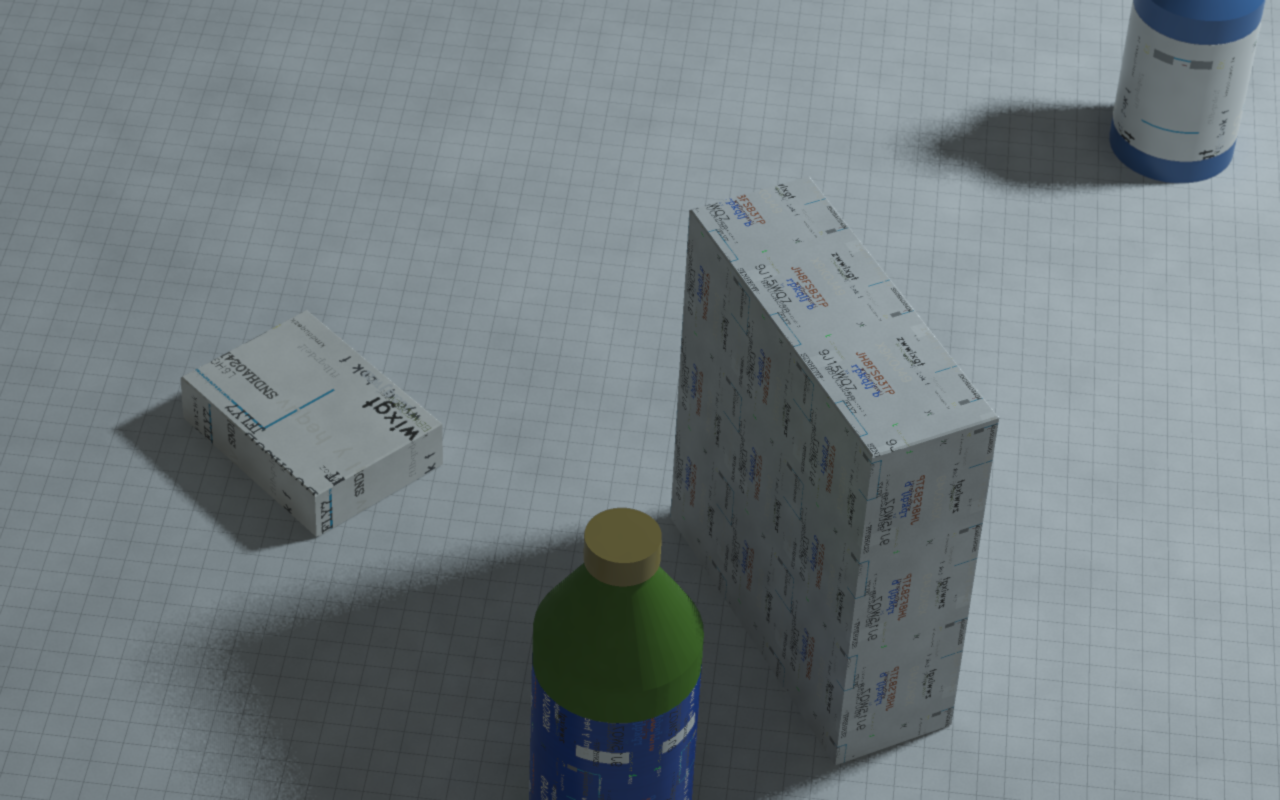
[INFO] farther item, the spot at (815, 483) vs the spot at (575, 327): The spot at (575, 327)
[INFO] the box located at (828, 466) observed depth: 1.34 meters
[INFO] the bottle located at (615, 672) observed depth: 1.28 meters
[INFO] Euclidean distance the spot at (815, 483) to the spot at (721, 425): 0.09 meters
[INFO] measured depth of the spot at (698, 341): 1.43 meters
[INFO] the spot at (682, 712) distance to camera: 1.31 meters
